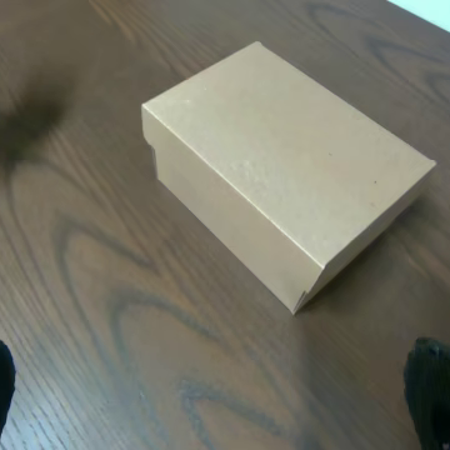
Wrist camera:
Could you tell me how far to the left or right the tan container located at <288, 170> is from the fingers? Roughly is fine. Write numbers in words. Right: six centimetres
